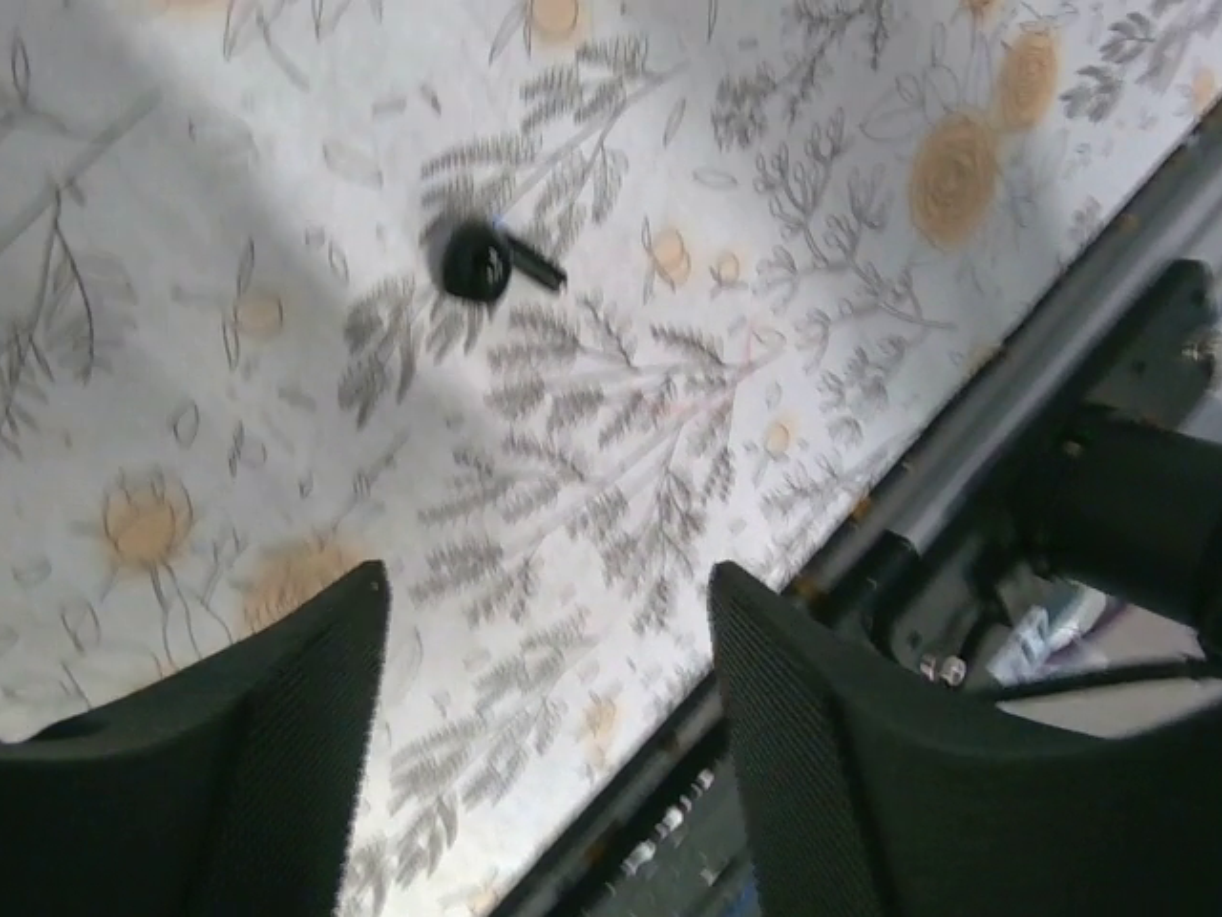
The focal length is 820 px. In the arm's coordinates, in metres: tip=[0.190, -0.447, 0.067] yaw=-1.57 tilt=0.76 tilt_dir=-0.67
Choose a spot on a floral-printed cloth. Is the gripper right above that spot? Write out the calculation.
Floral-printed cloth: at (130, 392)
Spot straight below the gripper: (440, 488)
Error right in the image ~ -0.062 m
Error up in the image ~ 0.029 m
Image right, in the arm's axes = (cos(yaw), sin(yaw)) = (cos(-1.57), sin(-1.57)) = (0.001, -1.000)
Image up, in the arm's axes = (-sin(yaw), cos(yaw)) = (1.000, 0.001)
Move = error right * image right + error up * image up = -0.062 * (0.001, -1.000) + 0.029 * (1.000, 0.001) = (0.029, 0.062) m
Goal = tip + move = (0.190, -0.447) + (0.029, 0.062) = (0.219, -0.385) m
Length of the move = sqrt(0.029**2 + 0.062**2) = 0.068 m
Lined up (within 0.02 m)? 0.068 >= 0.02, so no
